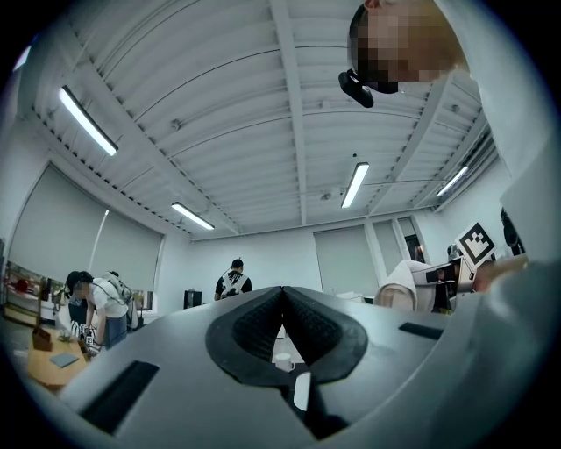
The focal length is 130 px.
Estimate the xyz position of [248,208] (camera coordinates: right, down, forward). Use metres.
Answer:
(-0.773, -0.330, 3.159)

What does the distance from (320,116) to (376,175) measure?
187.4cm

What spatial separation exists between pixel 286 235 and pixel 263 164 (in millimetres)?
2369

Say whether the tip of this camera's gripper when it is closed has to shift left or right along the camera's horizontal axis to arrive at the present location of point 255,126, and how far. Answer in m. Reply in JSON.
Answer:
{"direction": "left", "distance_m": 0.317}

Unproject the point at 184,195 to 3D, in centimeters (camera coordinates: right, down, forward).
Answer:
(-198.5, -55.4, 237.2)

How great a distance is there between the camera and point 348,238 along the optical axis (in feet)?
11.970

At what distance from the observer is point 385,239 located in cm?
341.8

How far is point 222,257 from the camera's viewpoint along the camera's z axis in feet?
12.980

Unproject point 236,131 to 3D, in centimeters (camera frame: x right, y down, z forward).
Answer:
(-56.3, -116.1, 145.4)

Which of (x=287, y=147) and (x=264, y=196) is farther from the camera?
(x=264, y=196)

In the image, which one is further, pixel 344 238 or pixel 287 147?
pixel 344 238

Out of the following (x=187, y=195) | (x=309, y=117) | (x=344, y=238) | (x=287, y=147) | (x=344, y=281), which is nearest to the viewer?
(x=309, y=117)

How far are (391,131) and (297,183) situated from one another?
6.080ft

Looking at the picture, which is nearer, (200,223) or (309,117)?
(309,117)

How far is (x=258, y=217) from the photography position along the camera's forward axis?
11.832 ft

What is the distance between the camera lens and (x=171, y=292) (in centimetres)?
311.0

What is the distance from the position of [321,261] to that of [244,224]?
8.226 feet

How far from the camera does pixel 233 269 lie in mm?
1794

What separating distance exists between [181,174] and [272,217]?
246.3 cm

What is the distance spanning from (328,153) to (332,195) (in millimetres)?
759

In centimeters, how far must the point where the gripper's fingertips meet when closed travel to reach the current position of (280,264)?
367.1

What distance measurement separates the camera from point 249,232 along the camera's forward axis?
3.984m

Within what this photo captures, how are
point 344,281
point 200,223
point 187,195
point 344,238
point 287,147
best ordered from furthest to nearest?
point 344,238
point 344,281
point 200,223
point 187,195
point 287,147

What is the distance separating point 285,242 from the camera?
12.581ft

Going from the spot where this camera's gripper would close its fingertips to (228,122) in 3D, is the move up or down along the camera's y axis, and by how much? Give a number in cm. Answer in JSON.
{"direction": "up", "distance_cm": 126.7}

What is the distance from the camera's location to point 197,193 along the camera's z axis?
234.5 cm

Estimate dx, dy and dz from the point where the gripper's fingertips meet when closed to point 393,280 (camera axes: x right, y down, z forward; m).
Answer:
(0.209, 0.059, 0.087)
